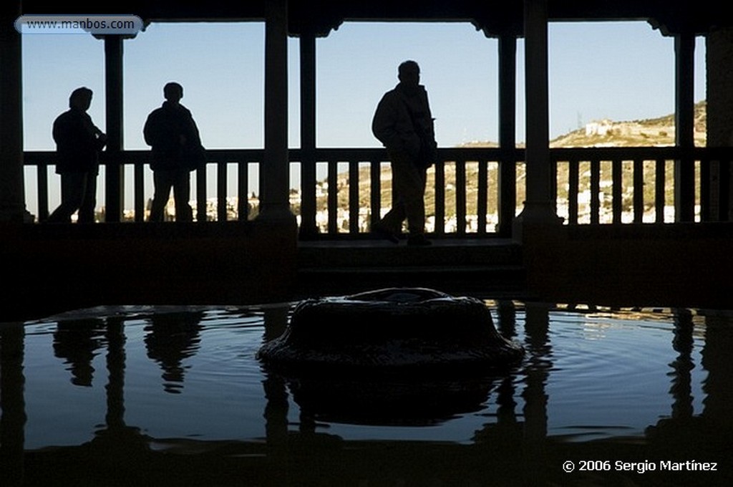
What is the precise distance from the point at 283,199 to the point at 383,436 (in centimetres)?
836

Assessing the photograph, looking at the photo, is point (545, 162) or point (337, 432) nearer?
point (337, 432)

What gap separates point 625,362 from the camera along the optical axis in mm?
3488

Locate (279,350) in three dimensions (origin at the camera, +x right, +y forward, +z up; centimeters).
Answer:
(-29, 351, -35)

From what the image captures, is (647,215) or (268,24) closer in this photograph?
(268,24)

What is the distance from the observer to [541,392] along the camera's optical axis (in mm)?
2904

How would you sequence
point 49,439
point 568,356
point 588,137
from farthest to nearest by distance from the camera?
point 588,137, point 568,356, point 49,439

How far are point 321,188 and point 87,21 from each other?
35.7 metres

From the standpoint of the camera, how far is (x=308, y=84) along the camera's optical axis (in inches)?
499

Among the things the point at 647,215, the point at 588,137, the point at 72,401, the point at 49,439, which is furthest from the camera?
the point at 588,137

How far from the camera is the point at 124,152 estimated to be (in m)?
12.8

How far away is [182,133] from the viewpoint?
11.5m

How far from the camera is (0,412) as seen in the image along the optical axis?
271 centimetres

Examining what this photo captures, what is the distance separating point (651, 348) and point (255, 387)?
5.06 ft

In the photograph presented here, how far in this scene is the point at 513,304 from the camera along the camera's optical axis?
221 inches

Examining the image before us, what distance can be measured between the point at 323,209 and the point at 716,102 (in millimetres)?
39963

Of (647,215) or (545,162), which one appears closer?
(545,162)

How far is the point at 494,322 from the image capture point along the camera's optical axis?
4.74m

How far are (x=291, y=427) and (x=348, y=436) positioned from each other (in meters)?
0.16

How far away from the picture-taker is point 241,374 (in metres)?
3.28

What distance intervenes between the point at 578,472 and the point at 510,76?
454 inches

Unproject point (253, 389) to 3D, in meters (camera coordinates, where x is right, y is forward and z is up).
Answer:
(-0.32, 3.00, -0.41)

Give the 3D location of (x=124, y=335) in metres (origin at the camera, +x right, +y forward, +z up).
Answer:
(-0.98, 4.29, -0.37)
